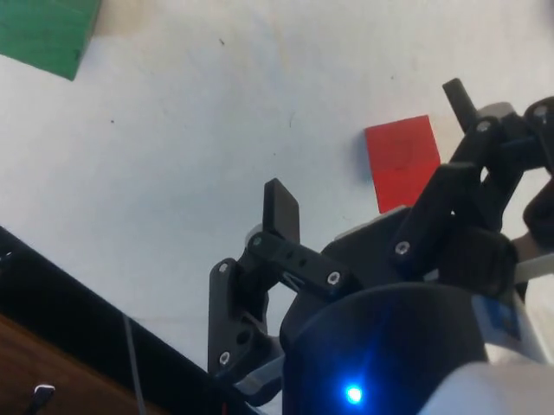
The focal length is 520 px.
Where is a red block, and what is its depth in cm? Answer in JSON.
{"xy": [404, 159], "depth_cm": 38.2}
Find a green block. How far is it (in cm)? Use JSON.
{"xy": [45, 34], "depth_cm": 29.7}
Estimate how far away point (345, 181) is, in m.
0.46
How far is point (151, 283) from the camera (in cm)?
57.8
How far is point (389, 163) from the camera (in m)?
0.38
